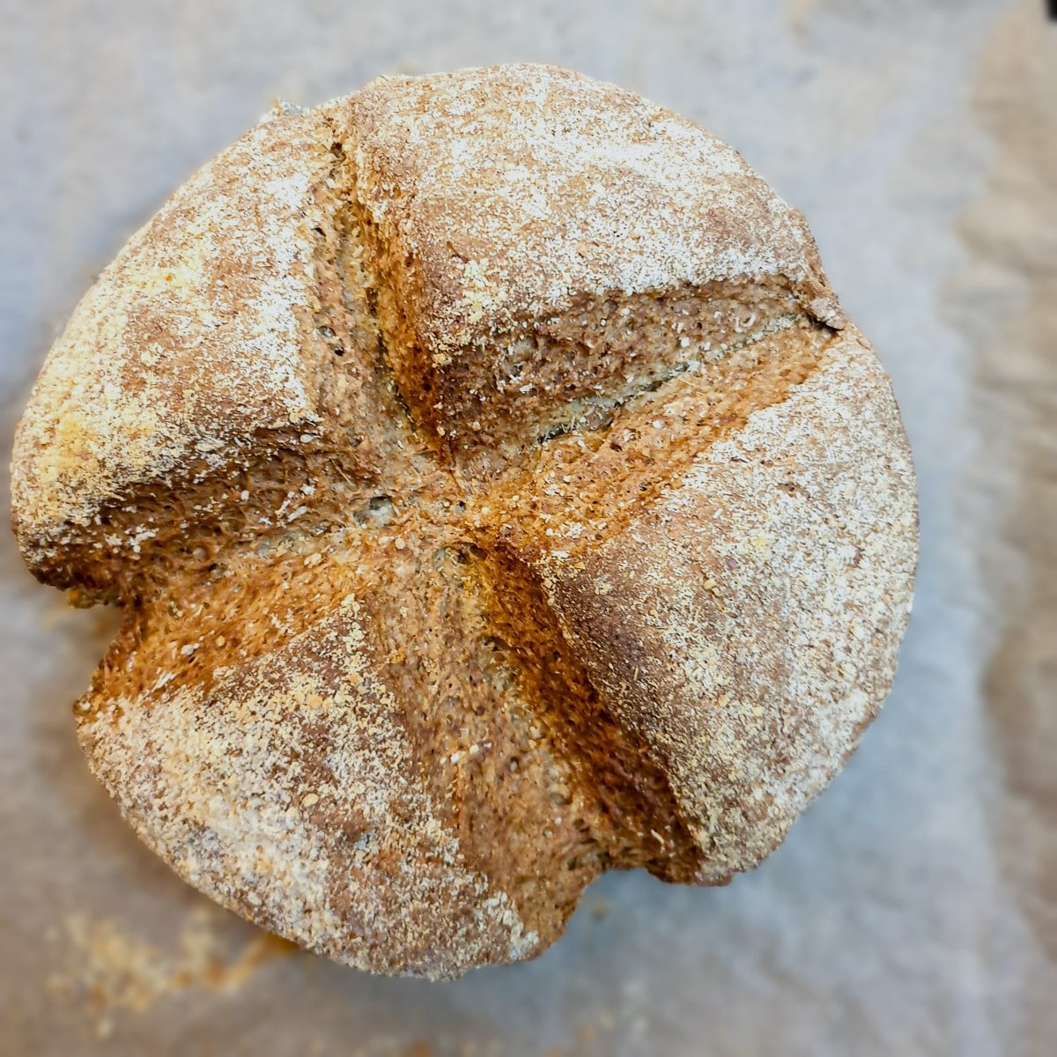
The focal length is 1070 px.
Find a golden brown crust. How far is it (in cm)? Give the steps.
Location: (444, 572)
Edge pixels: (273, 928), (660, 110)
Size in pixels = √((660 − 273)² + (928 − 110)²) = 905 px
Real size ≈ 20.0 cm
Depth = focal length × real size / size in pixels = 1070 × 20.0 / 905 = 23.6 cm
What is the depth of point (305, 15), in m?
0.314
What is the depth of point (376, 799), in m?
0.232
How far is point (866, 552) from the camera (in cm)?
24.3
